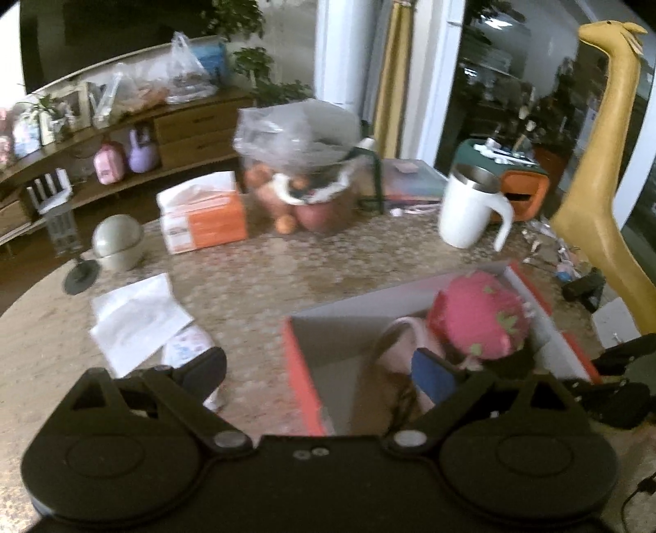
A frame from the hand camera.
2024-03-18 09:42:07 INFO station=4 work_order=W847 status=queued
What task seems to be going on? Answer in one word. Unclear
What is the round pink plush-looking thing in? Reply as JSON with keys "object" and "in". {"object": "round pink plush-looking thing", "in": "open box"}
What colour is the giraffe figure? The giraffe figure is yellow.
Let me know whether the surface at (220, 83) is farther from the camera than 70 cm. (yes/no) yes
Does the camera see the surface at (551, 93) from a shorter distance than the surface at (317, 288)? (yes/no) no
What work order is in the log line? Work order W847
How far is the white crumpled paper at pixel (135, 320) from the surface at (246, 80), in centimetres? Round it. 157 cm
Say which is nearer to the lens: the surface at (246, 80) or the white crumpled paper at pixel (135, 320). the white crumpled paper at pixel (135, 320)
